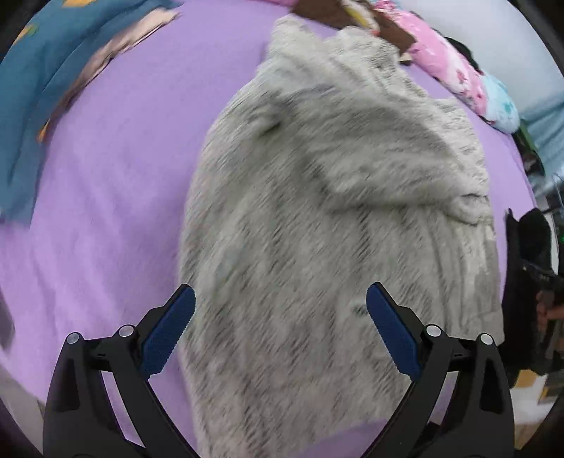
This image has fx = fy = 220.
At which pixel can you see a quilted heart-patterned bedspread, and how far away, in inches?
No quilted heart-patterned bedspread in this image
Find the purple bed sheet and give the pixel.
(116, 183)
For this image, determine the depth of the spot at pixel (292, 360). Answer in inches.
5.6 inches
